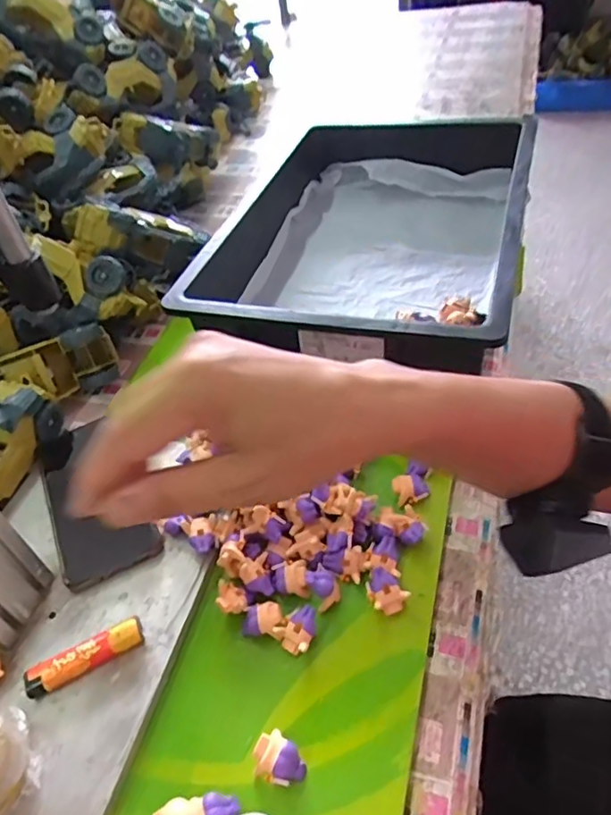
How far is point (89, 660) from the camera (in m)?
0.404
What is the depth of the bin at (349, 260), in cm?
67.0
